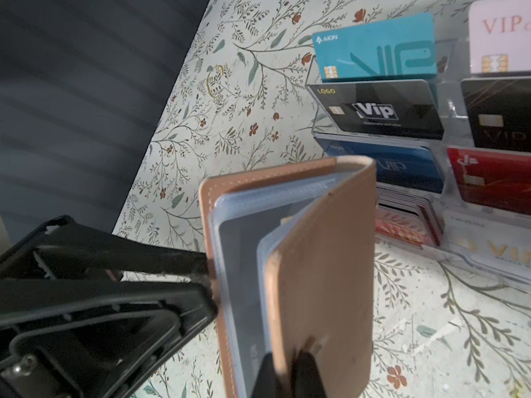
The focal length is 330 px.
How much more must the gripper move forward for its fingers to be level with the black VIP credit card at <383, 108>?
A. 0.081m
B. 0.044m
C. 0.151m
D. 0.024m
C
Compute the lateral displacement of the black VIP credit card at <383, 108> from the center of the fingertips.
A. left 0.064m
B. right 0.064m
B
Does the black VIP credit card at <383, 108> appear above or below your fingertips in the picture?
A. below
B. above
B
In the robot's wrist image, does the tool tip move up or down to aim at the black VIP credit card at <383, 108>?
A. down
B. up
B
